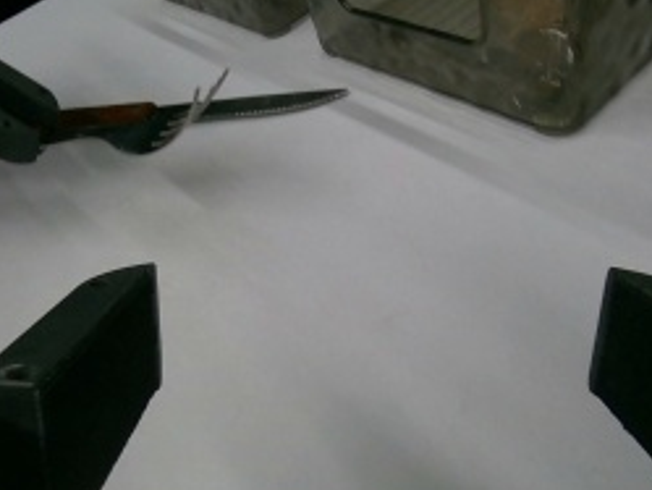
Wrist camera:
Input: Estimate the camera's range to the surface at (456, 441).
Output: 15.2 cm
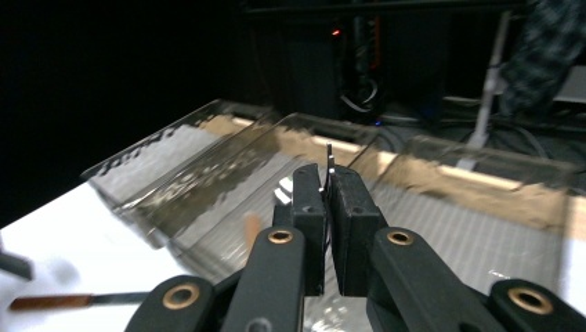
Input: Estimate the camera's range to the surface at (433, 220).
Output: 35.0 cm
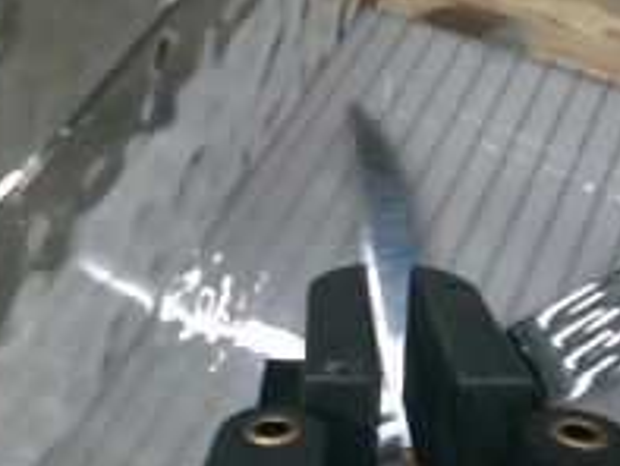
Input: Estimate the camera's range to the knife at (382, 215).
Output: 20.5 cm
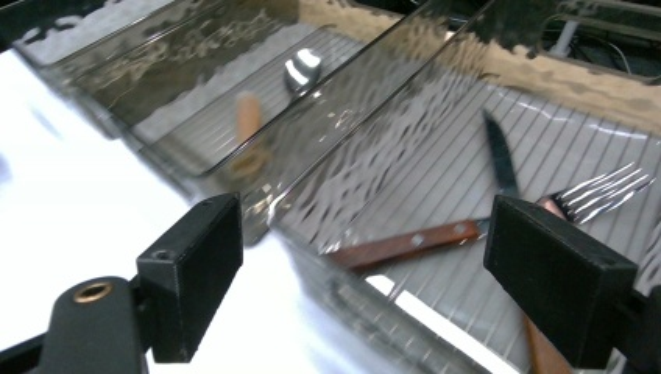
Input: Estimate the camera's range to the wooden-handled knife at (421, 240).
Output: 20.2 cm
